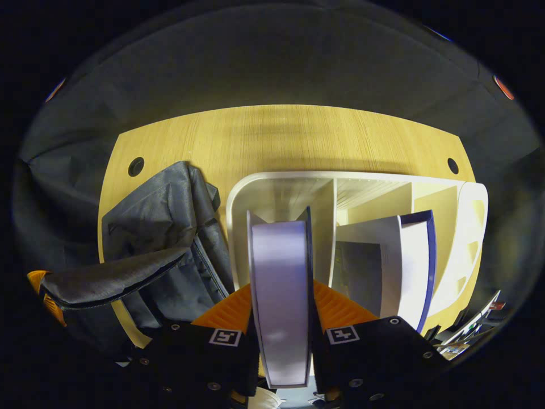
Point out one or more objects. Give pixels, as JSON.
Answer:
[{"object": "bookshelf", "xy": [350, 187]}]

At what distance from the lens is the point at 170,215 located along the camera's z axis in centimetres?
29.0

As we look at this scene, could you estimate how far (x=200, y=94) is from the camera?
0.291 meters

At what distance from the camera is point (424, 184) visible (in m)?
0.140

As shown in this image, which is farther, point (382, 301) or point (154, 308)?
point (154, 308)

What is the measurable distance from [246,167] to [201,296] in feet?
0.909

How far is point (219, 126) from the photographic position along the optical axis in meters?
0.361

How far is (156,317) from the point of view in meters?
0.248

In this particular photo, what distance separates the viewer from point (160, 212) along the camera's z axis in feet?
0.960

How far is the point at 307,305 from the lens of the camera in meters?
0.095

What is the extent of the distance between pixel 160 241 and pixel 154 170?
0.202 metres

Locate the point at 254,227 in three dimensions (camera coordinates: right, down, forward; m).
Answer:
(-0.012, 0.017, 0.114)

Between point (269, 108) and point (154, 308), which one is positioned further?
point (269, 108)

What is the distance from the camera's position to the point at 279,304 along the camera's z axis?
9.6cm

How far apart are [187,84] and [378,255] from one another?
410mm

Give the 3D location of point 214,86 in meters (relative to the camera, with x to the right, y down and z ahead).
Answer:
(-0.114, -0.263, 0.271)

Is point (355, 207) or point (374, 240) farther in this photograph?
point (355, 207)

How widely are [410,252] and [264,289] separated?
0.093 metres
